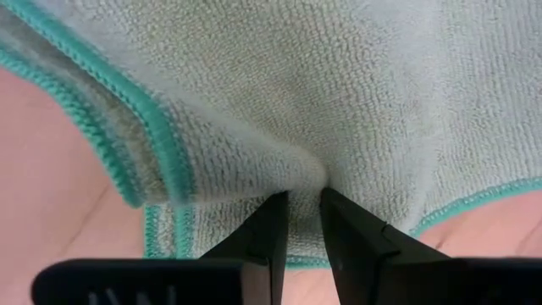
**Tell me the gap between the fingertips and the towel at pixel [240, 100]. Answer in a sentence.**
The gap from the gripper tips to the towel is around 4.6 centimeters.

